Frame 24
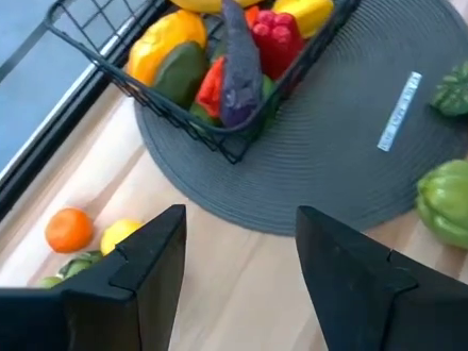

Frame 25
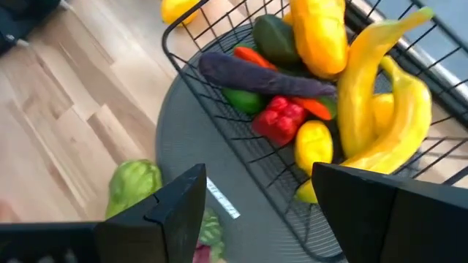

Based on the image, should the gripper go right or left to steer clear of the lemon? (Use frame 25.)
Left
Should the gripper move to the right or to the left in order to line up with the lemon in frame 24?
Left
